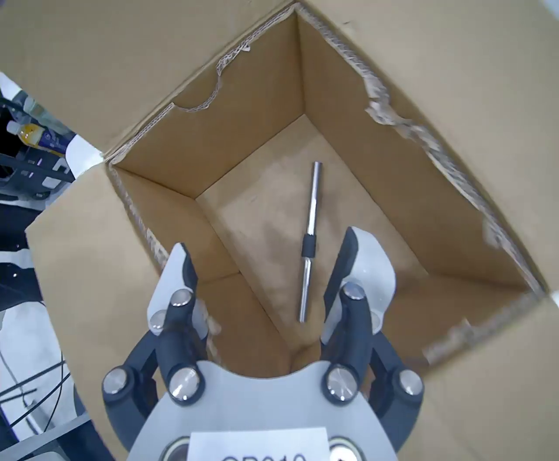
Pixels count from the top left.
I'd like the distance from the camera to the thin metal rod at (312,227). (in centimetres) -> 30.7 cm
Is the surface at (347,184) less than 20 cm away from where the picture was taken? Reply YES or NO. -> NO
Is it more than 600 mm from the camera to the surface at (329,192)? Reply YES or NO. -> NO
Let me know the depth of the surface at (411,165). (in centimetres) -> 17.8 cm
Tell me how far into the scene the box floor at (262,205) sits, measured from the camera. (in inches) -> 13.0 in
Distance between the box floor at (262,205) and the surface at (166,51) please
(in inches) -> 8.4 in
